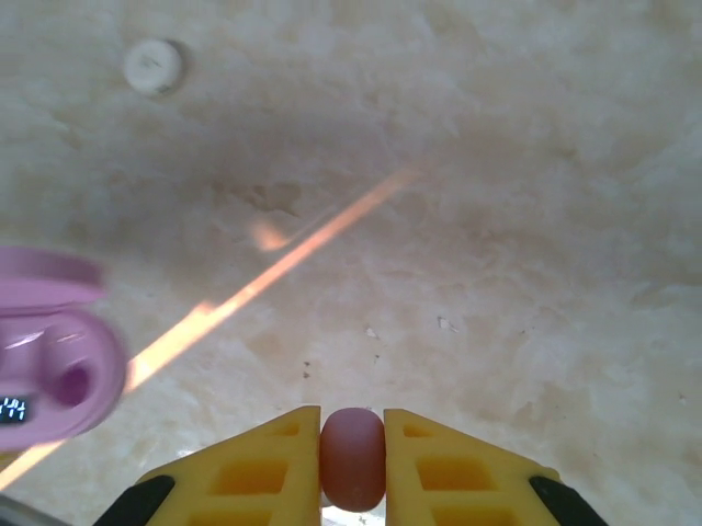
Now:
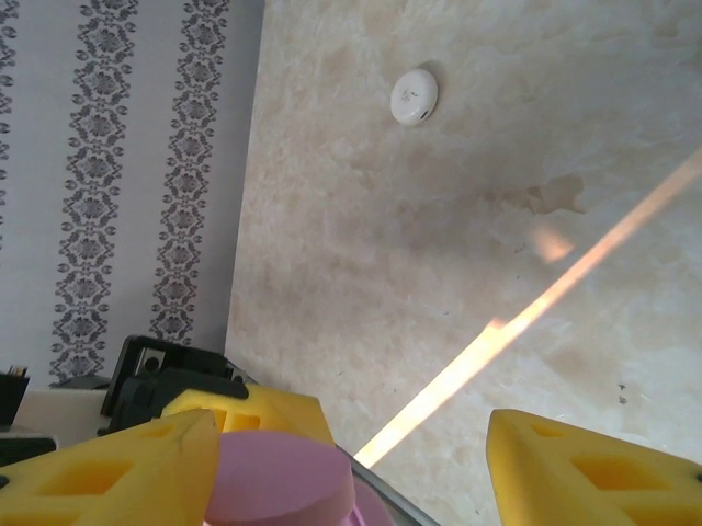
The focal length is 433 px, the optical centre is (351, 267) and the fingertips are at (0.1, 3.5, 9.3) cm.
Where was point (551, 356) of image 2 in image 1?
[252, 340]
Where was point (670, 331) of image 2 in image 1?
[346, 318]
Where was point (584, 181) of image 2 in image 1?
[301, 190]
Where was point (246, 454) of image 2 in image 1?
out of view
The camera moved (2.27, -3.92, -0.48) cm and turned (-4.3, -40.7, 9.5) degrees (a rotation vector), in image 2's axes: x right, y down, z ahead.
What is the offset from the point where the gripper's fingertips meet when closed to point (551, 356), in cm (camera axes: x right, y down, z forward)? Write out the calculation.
Same point in image 1: (252, 340)
Lens distortion: small
Without the rotation = (252, 340) rotated by (4.3, 40.7, -9.5) degrees = (590, 300)
Disparity in y = 300 − 356 = -56 px
Pixels from centre = 300 − 267 = 33 px
Depth = (focal length × move down − pixels from centre × move ahead) / disparity = (433 × (-3.92) − 33 × (-0.48)) / (-56) = (-1697.36 − (-15.84)) / (-56) = -1681.52 / (-56) = 30.0 cm
Right of the camera = (x − centre x) × depth / focal length = (551 − 351) × 30.0 / 433 = 13.9 cm
Down from the camera = (y − centre y) × depth / focal length = (356 − 267) × 30.0 / 433 = 6.2 cm
From the fingertips = (right, down, depth) − fingertips = (13.9, 6.2, 30.0) − (0.1, 3.5, 9.3) = (13.8, 2.7, 20.7) cm
Would closing now pinch that exact spot? no
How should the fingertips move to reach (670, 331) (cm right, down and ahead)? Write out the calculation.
Same point in image 1: (346, 318)
Lens distortion: small
Without the rotation = (346, 318) rotated by (4.3, 40.7, -9.5) degrees = (721, 263)
Disparity in y = 263 − 331 = -68 px
Pixels from centre = 263 − 267 = -4 px
Depth = (focal length × move down − pixels from centre × move ahead) / disparity = (433 × (-3.92) − (-4) × (-0.48)) / (-68) = (-1697.36 − 1.92) / (-68) = -1699.28 / (-68) = 25.0 cm
Right of the camera ≈ 18.7 cm
Down from the camera ≈ 3.7 cm
From the fingertips = (right, down, depth) − fingertips = (18.7, 3.7, 25.0) − (0.1, 3.5, 9.3) = (18.6, 0.2, 15.7) cm
Would closing now pinch that exact spot? no
